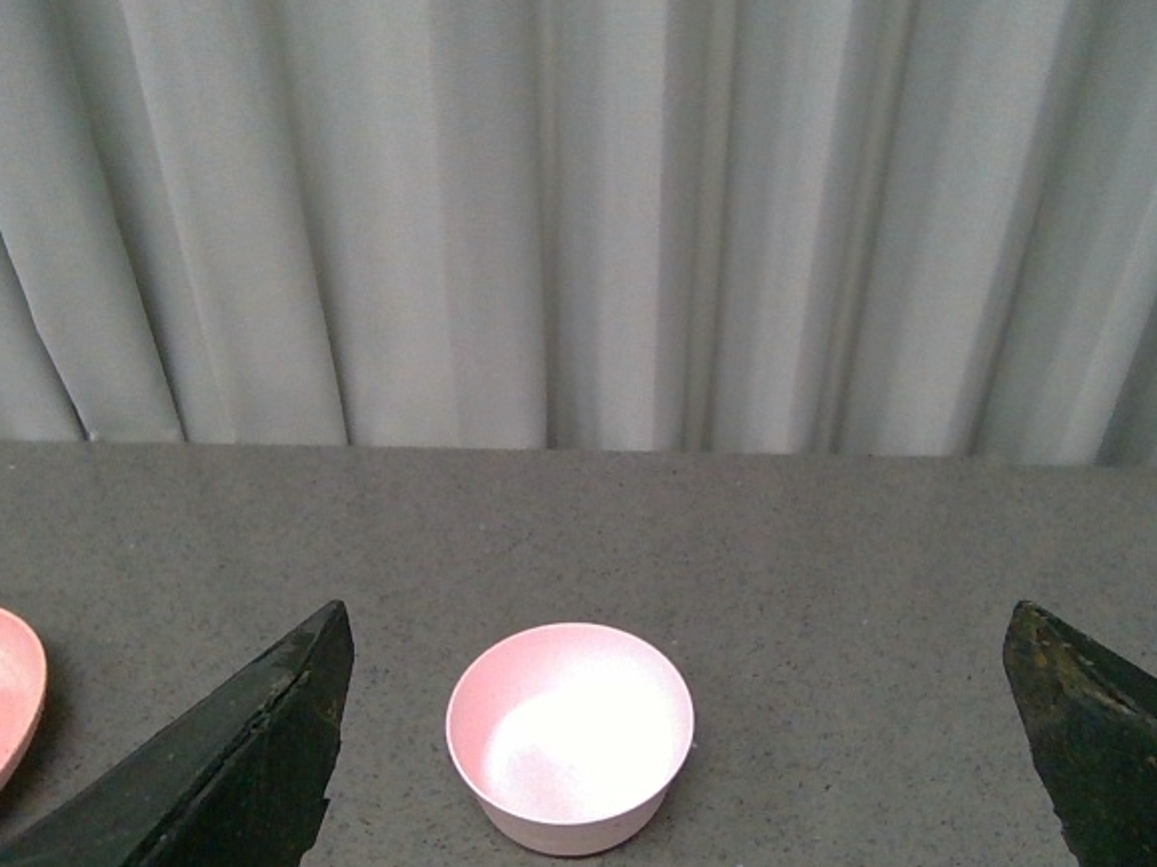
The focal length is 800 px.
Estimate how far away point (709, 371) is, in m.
0.706
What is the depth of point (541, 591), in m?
0.537
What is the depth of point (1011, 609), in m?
0.526
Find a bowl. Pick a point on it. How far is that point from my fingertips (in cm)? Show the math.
Where the fingertips would meet: at (660, 621), depth ≈ 10.0 cm
Bowl: at (571, 713), depth ≈ 44.4 cm
Forward = object depth - fingertip depth = 44.4 - 10.0 = 34.4 cm
Right of the fingertips ≈ -2.2 cm
Down from the fingertips ≈ 12.9 cm
Straight-line distance = √(forward² + right² + down²) = √(34.4² + (-2.2)² + 12.9²) = 36.8 cm
